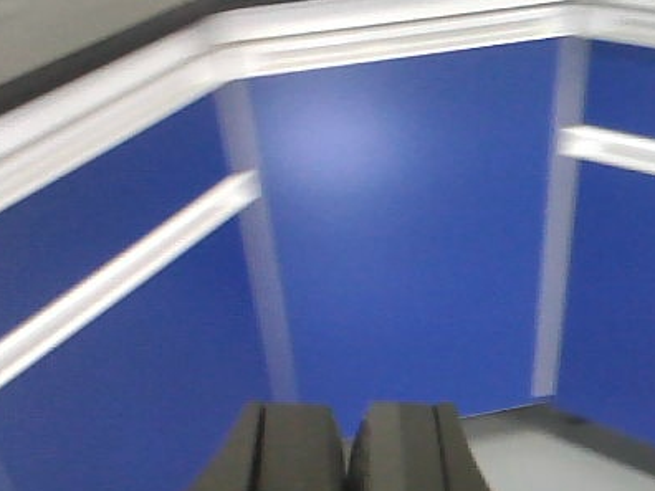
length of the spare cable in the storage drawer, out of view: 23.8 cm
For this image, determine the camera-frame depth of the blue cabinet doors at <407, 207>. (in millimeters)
957 mm
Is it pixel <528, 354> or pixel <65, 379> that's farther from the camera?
pixel <528, 354>
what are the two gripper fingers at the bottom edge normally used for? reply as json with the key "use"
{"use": "gripping and holding objects"}
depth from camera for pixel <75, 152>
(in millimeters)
717 mm
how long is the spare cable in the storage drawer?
23.8 cm
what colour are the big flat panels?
the big flat panels are blue.
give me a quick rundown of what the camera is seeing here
the view is mostly large blue panels set in a pale metallic frame, with rails along the top and shorter bars partway down on the left and right. two dark grey gripper fingers poke in at the bottom, and a bit of light grey surface shows at the lower right. the picture is fairly blurry and there's a soft glare on the middle panel.
